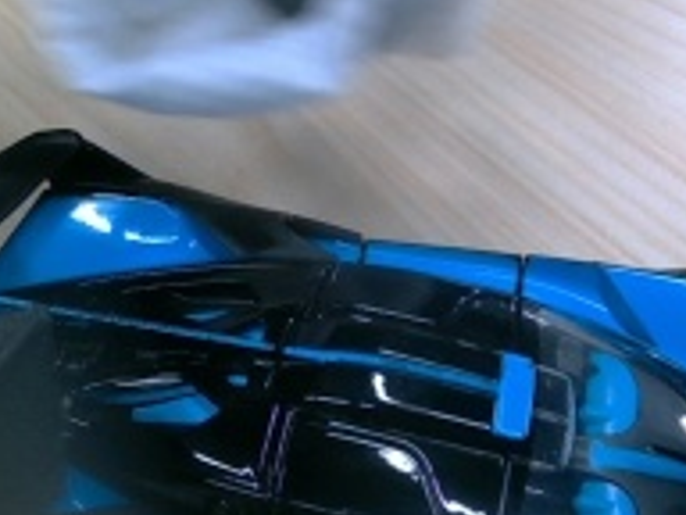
Question: Tell me the distance from the viewpoint to the point at 459,230. I need it in cm.
Answer: 15.5

Question: What's the 3D distance the point at 294,273 to the point at 123,237, in cm?
Answer: 2.9

Question: Which is farther from the spot the photo was taken from, the point at 73,227 or the toy car near 387,459?
Answer: point at 73,227

Question: If you stretched a string from the point at 23,430 straight to the toy car near 387,459, how long would it be, in cm?
Answer: 3.9

Question: What's the range from the camera to the point at 216,377, in cm?
Answer: 9.4

Question: Estimate the extra distance from the camera to the point at 609,169 compared with the point at 294,273. I need it in cm.
Answer: 5.9

Question: Estimate the distance from the camera to the point at 123,237. I need it in cm.
Answer: 11.6

Question: How far is the point at 459,230 from the point at 73,227, in cm?
Answer: 7.4

